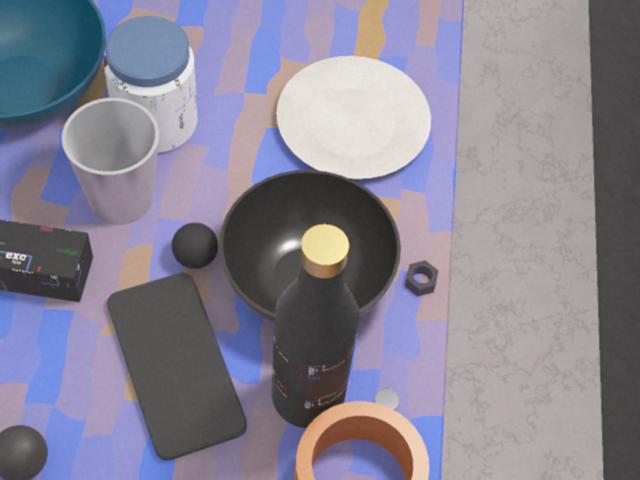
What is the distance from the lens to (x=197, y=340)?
930mm

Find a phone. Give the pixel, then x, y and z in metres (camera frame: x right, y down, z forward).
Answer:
(176,366), at (-0.116, 0.102, 0.917)

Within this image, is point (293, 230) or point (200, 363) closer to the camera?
point (200, 363)

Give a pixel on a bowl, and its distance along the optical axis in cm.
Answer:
[280, 229], 98.6 cm

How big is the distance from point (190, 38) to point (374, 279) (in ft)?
1.080

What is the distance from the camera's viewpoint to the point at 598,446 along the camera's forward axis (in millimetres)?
1576

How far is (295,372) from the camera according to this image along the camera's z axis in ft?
2.700

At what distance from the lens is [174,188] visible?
101.8cm

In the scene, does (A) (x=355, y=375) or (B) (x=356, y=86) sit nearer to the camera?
(A) (x=355, y=375)

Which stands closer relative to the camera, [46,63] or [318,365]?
[318,365]

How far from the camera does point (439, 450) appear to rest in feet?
2.952

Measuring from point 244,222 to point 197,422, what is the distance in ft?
0.578

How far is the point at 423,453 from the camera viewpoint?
33.33 inches

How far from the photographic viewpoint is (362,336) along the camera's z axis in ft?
3.116

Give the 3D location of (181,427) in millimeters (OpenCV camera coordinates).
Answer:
(-109, 147, 889)

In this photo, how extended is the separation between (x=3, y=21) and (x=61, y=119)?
119 mm

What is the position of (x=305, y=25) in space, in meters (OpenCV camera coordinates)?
(-0.014, -0.214, 1.130)

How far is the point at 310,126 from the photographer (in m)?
1.058

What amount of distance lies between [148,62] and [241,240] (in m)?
0.169
